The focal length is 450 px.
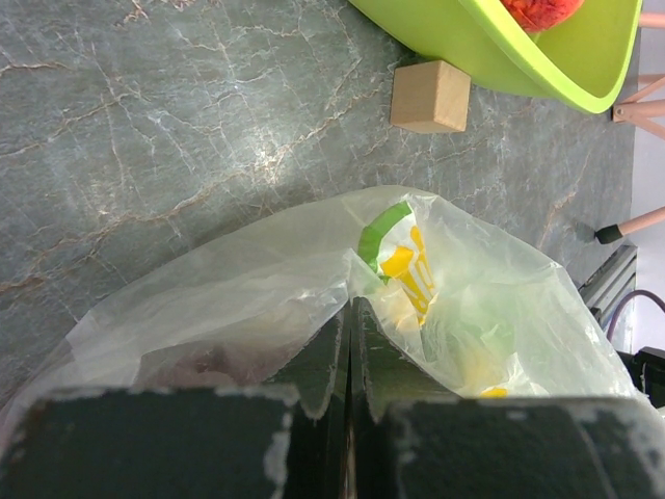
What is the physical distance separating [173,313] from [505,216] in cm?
27.4

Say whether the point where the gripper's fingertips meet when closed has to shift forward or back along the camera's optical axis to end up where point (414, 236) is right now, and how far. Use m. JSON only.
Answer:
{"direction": "forward", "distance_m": 0.026}

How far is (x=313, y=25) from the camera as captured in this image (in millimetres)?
201

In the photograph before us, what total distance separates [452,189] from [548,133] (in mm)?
161

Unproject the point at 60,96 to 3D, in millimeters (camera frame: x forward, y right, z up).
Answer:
(140, -82, 46)

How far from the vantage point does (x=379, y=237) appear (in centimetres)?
16.8

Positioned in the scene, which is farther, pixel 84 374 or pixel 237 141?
pixel 237 141

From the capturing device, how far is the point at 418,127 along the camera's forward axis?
0.789ft

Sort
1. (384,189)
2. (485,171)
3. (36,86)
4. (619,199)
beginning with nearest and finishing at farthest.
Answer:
(36,86) < (384,189) < (485,171) < (619,199)

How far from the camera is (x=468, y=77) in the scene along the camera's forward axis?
0.236 metres

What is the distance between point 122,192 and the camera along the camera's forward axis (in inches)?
6.11

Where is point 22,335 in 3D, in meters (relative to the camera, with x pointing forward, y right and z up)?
(0.141, -0.094, -0.026)

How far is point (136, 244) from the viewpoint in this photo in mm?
161

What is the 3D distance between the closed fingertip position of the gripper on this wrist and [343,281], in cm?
1.2

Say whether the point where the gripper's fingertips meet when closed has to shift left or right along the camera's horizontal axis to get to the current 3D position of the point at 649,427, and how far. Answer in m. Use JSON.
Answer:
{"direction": "right", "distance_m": 0.016}

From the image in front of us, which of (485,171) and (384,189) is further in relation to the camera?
(485,171)

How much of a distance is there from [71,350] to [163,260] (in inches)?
1.62

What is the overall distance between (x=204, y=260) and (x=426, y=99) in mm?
135

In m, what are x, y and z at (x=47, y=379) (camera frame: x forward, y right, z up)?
(0.147, -0.090, -0.041)

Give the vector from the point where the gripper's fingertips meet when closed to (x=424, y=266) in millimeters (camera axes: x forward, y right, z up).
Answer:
(26, 30, 12)

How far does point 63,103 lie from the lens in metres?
0.141

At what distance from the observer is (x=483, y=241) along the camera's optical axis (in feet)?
0.610

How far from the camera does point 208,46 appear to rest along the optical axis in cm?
16.9

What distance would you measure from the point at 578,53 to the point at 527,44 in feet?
0.464

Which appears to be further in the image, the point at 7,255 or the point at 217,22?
the point at 217,22

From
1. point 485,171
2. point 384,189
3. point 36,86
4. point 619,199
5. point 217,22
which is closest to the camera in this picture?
point 36,86

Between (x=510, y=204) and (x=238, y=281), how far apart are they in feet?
0.859
